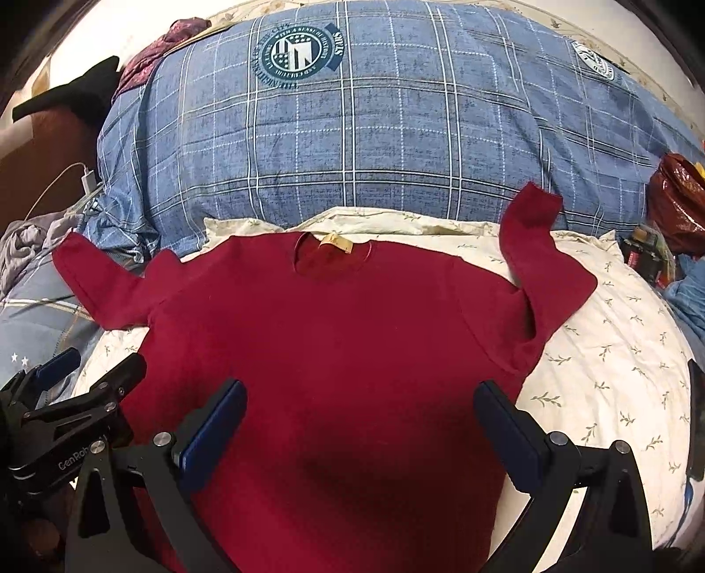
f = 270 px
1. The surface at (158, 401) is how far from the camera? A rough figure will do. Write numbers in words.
one hundred seventy-nine millimetres
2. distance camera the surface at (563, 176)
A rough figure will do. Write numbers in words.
three hundred ten millimetres
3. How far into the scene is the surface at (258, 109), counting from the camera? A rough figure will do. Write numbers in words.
three hundred thirty-two millimetres
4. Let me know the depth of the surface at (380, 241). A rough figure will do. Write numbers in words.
three hundred forty-four millimetres
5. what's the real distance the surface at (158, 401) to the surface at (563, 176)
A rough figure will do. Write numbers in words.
six hundred four millimetres
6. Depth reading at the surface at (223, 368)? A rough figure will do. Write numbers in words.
two hundred five millimetres
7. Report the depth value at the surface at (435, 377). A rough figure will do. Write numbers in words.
one hundred eighty-six millimetres
